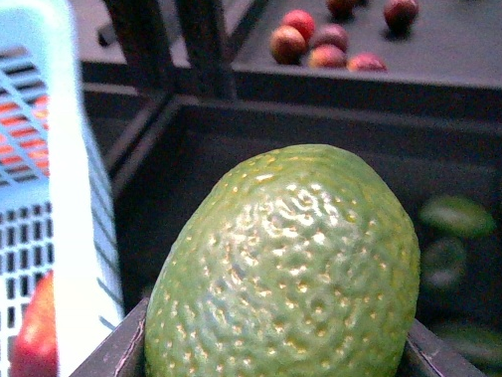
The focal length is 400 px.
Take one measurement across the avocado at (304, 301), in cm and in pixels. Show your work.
Physical size ≈ 5.4 cm
Endpoints: (150, 301), (416, 301)
Size in the image = 416 - 150 = 266 px
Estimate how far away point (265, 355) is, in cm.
6.7
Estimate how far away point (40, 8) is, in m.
0.259
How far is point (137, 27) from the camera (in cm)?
71.4
